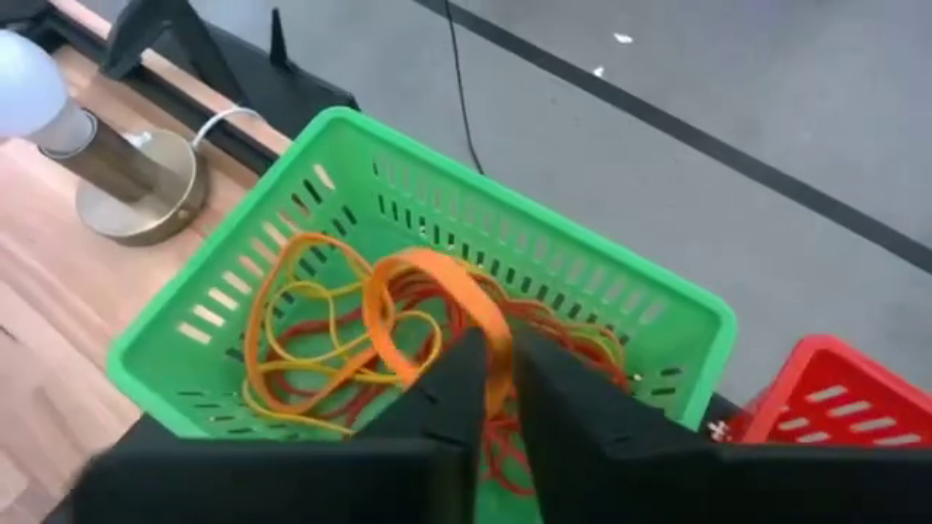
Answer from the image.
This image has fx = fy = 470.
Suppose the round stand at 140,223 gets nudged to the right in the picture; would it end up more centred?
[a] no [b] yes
[b]
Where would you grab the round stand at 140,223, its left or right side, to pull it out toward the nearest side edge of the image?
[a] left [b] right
[a]
